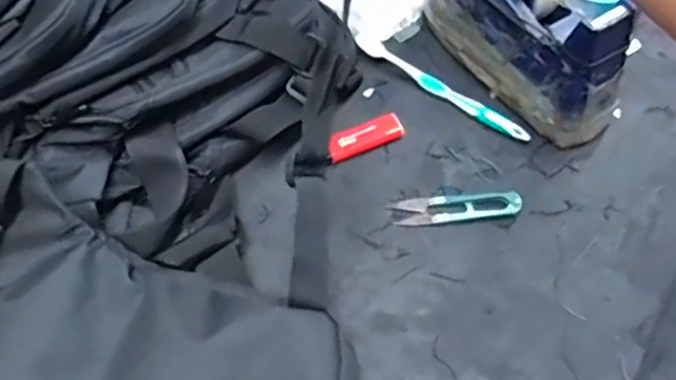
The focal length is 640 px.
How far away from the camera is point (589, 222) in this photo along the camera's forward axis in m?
0.50

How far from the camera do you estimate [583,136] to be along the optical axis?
0.52 m

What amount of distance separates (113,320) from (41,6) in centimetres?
22.3

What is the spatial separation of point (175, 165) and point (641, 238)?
36.3 cm

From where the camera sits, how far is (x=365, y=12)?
601 mm

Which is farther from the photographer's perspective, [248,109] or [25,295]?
[248,109]

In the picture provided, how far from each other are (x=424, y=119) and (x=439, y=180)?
0.07 meters

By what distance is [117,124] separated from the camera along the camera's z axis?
484 millimetres

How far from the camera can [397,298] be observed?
0.48 m

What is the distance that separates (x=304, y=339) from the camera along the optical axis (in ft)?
1.31

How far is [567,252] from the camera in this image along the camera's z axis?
0.49m

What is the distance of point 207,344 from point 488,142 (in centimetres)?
29.0

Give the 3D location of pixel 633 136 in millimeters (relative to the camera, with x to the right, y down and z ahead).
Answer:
(252, -45, 541)

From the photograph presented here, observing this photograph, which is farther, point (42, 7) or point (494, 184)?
point (494, 184)

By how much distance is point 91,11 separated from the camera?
455 mm

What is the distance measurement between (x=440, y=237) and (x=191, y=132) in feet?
0.70

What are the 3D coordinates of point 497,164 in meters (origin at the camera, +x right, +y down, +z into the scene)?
(0.133, -0.021, 0.530)

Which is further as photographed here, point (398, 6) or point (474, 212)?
point (398, 6)

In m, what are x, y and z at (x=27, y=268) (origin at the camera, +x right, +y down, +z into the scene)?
(-0.209, 0.053, 0.431)

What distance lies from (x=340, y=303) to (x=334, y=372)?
0.09m

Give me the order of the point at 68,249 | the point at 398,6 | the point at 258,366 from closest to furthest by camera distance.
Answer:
the point at 258,366
the point at 68,249
the point at 398,6

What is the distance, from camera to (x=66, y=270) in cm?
43.1

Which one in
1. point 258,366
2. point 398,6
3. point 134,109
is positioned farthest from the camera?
point 398,6
